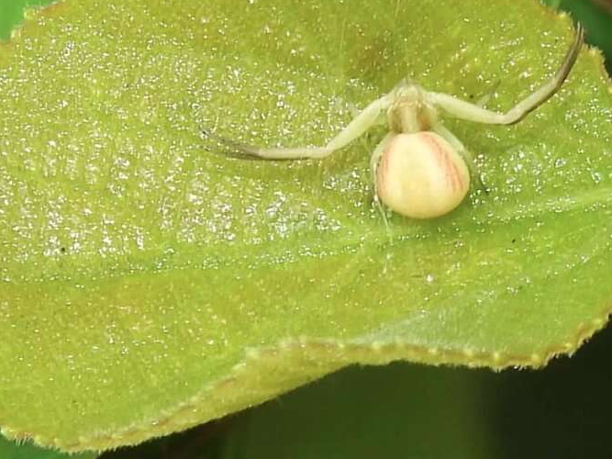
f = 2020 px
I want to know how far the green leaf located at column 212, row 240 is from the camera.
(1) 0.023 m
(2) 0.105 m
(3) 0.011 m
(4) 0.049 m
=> (2)
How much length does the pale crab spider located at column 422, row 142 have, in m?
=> 0.018 m
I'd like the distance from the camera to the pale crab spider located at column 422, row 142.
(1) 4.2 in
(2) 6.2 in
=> (1)
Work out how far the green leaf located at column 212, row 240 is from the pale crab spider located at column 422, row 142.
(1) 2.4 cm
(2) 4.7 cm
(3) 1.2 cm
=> (3)
